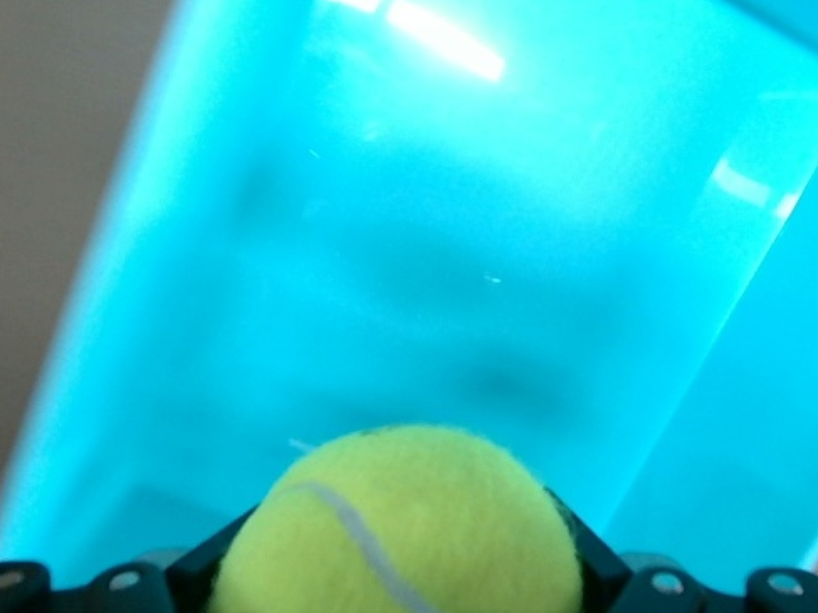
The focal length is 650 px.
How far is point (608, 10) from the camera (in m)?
0.256
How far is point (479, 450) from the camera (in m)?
0.128
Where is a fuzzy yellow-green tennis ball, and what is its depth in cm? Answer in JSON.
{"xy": [407, 548], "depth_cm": 10.4}
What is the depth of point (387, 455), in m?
0.121
